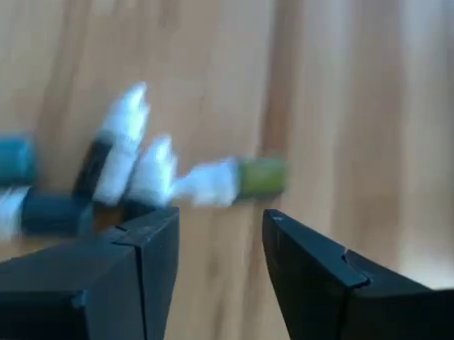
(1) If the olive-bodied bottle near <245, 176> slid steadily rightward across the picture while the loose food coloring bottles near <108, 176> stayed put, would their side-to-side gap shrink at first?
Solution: no
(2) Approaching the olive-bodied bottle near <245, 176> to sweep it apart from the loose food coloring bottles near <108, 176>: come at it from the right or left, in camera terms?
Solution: left
